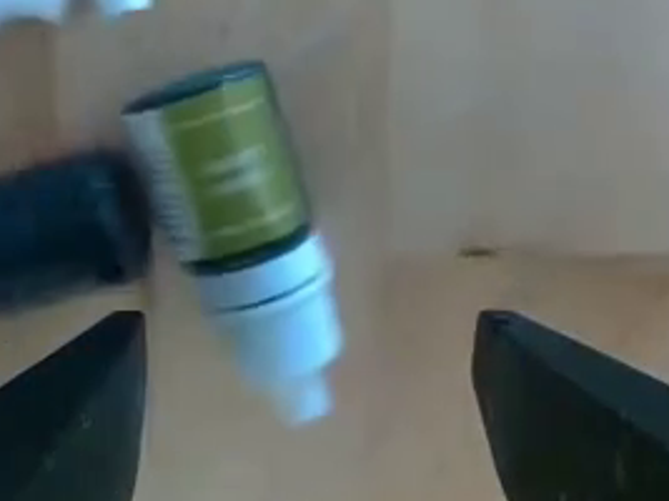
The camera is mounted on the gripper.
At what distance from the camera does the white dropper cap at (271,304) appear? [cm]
~10.2 centimetres
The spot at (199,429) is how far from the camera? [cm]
~12.3 centimetres
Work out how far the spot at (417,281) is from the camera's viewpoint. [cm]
~11.8 centimetres
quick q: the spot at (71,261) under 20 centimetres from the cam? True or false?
true
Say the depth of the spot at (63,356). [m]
~0.087 metres
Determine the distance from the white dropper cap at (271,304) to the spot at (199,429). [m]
~0.032 metres
